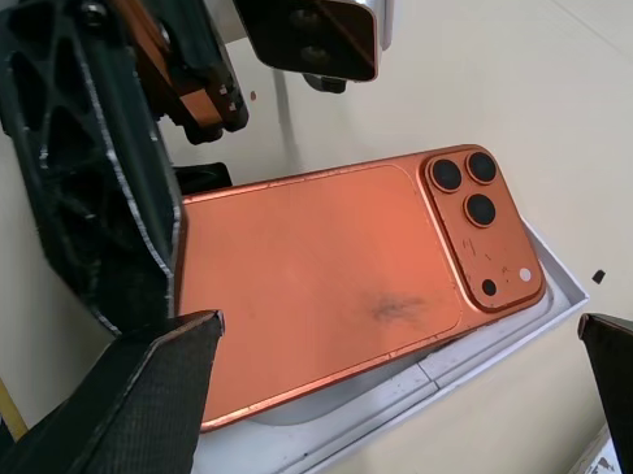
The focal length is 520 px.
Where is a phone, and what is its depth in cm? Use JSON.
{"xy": [341, 270], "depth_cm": 19.1}
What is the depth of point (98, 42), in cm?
10.5
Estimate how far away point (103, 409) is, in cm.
6.1
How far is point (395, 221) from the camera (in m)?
0.20
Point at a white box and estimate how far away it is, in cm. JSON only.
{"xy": [255, 459], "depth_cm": 19.8}
